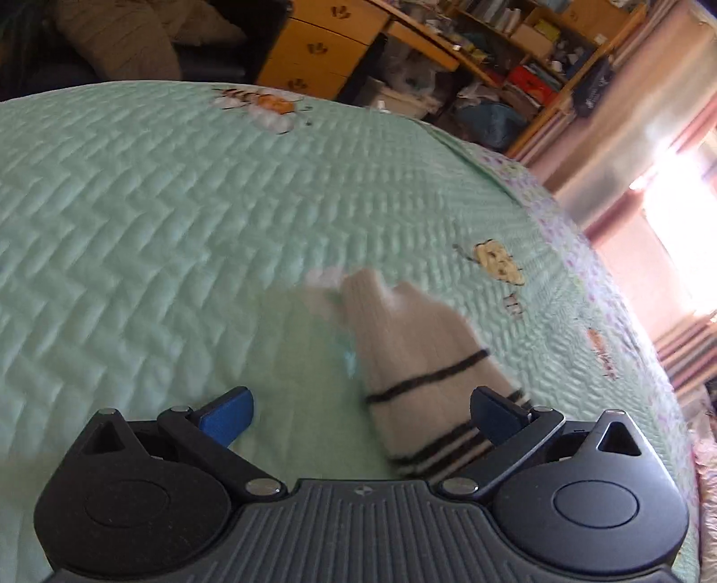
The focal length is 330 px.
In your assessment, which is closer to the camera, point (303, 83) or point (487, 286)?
point (487, 286)

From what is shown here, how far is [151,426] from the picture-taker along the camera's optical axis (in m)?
0.082

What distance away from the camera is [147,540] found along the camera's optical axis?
0.038 metres

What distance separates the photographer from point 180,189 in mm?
190

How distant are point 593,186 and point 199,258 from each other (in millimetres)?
2192

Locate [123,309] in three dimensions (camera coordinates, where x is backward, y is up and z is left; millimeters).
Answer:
(-133, 0, 117)

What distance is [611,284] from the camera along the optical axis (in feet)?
3.382

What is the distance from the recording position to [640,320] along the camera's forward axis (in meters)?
1.739

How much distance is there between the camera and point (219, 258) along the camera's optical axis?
0.182m

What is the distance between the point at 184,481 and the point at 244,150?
266mm

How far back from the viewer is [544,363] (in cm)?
33.1

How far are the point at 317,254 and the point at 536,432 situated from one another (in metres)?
0.184

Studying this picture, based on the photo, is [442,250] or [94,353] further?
[442,250]

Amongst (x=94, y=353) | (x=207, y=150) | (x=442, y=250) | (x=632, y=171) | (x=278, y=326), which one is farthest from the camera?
(x=632, y=171)

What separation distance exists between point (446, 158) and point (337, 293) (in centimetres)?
43.8

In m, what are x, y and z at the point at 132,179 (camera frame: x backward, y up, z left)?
(-0.171, 0.086, 0.153)

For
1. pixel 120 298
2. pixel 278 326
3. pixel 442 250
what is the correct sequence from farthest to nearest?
pixel 442 250 → pixel 278 326 → pixel 120 298

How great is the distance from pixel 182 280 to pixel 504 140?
2.018 meters

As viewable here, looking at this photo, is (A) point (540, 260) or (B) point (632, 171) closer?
(A) point (540, 260)

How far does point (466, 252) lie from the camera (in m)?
0.362

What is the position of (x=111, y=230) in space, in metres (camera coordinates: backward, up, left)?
(-0.147, 0.045, 0.143)

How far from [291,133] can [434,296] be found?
21.8cm

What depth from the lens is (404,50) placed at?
1466 millimetres
